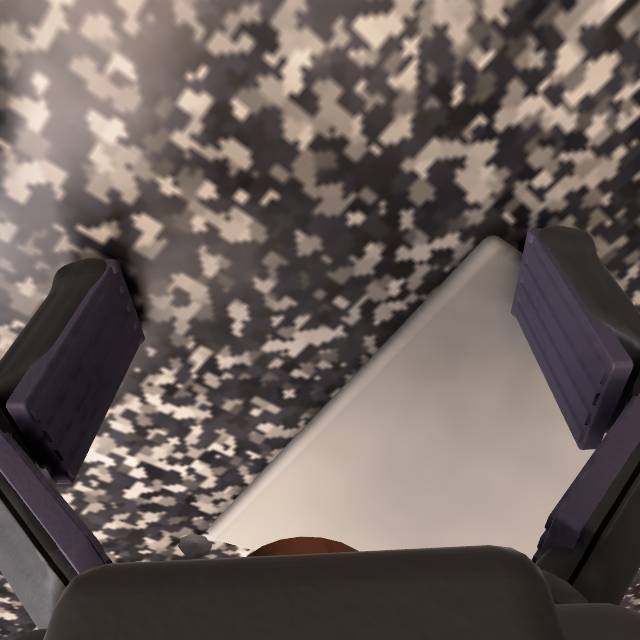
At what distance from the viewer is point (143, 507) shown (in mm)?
189

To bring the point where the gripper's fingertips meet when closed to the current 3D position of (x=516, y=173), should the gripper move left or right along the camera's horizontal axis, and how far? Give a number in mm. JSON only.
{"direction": "right", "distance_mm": 46}

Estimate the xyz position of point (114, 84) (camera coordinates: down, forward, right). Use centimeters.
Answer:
(-4.6, 10.9, -4.0)

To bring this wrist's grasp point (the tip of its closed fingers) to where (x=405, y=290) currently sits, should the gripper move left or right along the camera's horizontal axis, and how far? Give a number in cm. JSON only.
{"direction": "right", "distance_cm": 2.3}

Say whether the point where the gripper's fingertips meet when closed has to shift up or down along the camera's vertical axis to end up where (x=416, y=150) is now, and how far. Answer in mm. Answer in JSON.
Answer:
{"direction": "up", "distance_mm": 28}

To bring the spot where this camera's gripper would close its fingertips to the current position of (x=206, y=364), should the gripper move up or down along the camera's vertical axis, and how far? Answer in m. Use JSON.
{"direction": "down", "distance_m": 0.021}

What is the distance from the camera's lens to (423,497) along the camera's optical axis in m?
0.193

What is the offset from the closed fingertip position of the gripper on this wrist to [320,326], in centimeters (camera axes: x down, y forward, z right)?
(1.1, 1.4, 0.1)

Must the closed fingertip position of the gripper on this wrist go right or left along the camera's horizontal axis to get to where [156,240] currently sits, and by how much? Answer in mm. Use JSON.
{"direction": "left", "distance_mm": 37}

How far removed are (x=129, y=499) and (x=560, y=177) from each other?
0.161 meters

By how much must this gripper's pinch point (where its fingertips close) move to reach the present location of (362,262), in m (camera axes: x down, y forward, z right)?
(-0.005, 0.003, 0.011)

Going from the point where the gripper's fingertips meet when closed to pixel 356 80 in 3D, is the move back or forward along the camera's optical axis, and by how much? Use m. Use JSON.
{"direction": "back", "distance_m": 0.023}

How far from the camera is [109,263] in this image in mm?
126

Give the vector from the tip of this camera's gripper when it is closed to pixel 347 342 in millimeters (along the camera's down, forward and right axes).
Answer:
(15, 19, 8)

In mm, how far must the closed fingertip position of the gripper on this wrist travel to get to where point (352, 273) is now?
10

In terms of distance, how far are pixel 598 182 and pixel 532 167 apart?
0.018 m

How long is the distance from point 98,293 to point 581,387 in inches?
3.90

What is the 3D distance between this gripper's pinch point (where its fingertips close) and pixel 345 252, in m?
0.010

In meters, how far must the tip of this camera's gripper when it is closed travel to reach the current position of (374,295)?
0.018

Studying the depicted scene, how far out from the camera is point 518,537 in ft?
0.706
